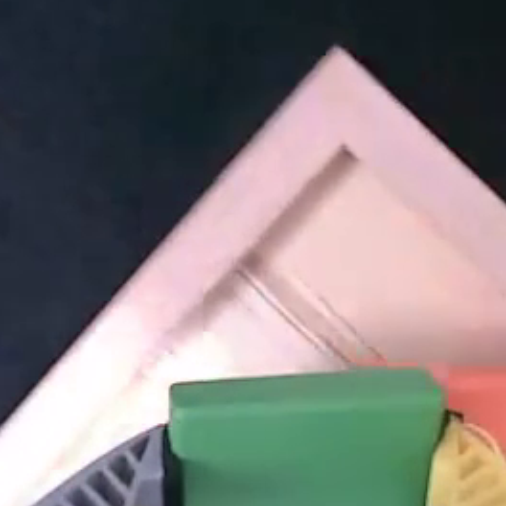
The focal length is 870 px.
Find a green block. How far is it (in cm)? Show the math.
Location: (305, 466)
Endpoints: (185, 505), (426, 485)
Size in the image = √((426 - 185)² + (505 - 485)²) = 242 px
True size ≈ 3.4 cm
Depth = focal length × true size / size in the image = 870 × 3.4 / 242 = 12.2 cm
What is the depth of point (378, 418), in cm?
11.9
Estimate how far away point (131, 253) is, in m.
0.14
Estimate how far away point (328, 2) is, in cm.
13.1
